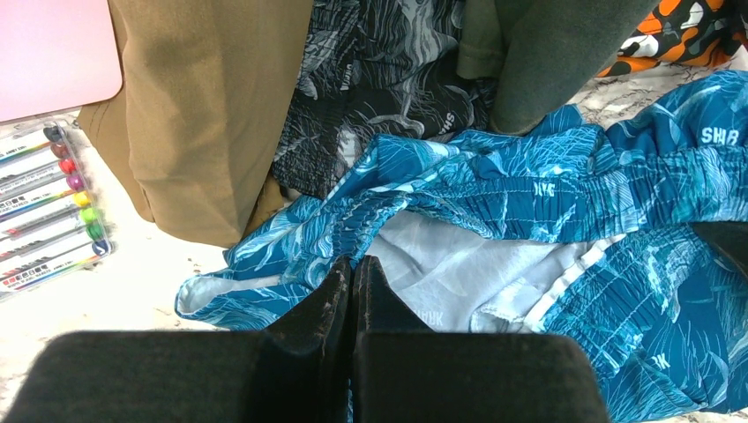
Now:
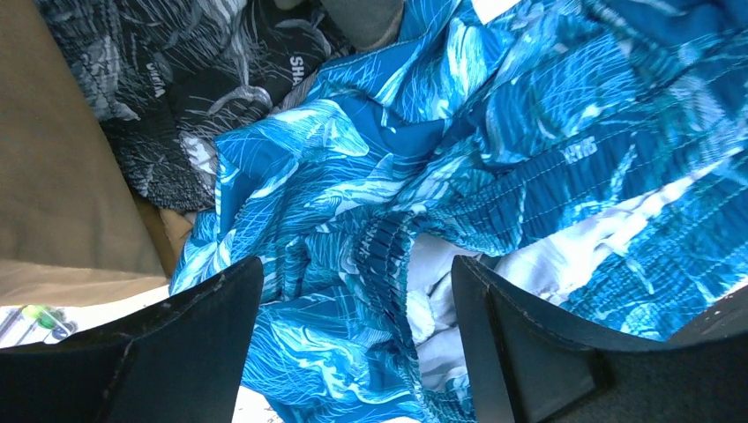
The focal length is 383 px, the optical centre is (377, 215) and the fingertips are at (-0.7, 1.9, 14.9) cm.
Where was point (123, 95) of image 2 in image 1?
[316, 76]
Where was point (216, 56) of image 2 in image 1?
[392, 84]
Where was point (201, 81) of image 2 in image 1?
[375, 96]
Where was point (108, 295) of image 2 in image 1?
[194, 228]
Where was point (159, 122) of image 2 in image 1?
[330, 109]
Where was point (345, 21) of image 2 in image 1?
[513, 106]
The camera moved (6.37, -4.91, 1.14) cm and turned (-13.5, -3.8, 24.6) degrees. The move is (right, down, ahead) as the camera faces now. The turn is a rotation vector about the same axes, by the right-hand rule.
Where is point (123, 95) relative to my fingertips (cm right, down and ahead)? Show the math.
Same point in image 1: (316, 76)
Lens distortion: small
Without the rotation = (316, 76) rotated by (13.5, 3.8, -24.6) degrees = (258, 7)
Parallax in x = 258 - 123 = 135 px
Pixels from centre = 258 - 377 = -119 px
Depth = (focal length × move right - pixels from centre × move ahead) / parallax = (383 × 6.37 - (-119) × 1.14) / 135 = (2439.71 - (-135.66)) / 135 = 2575.37 / 135 = 19.1 cm
Right of the camera ≈ -12.9 cm
Down from the camera ≈ -6.1 cm
From the fingertips = (right, down, depth) - fingertips = (-12.9, -6.1, 19.1) - (-0.7, 1.9, 14.9) = (-12.2, -8.0, 4.2) cm
Would the fingertips close on that exact spot? no
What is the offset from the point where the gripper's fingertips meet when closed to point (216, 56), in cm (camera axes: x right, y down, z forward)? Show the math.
Same point in image 1: (392, 84)
Lens distortion: small
Without the rotation = (392, 84) rotated by (13.5, 3.8, -24.6) degrees = (337, -24)
Parallax in x = 337 - 216 = 121 px
Pixels from centre = 337 - 377 = -40 px
Depth = (focal length × move right - pixels from centre × move ahead) / parallax = (383 × 6.37 - (-40) × 1.14) / 121 = (2439.71 - (-45.6)) / 121 = 2485.31 / 121 = 20.5 cm
Right of the camera ≈ -8.8 cm
Down from the camera ≈ -8.7 cm
From the fingertips = (right, down, depth) - fingertips = (-8.8, -8.7, 20.5) - (-0.7, 1.9, 14.9) = (-8.1, -10.6, 5.6) cm
Would the fingertips close on that exact spot? no
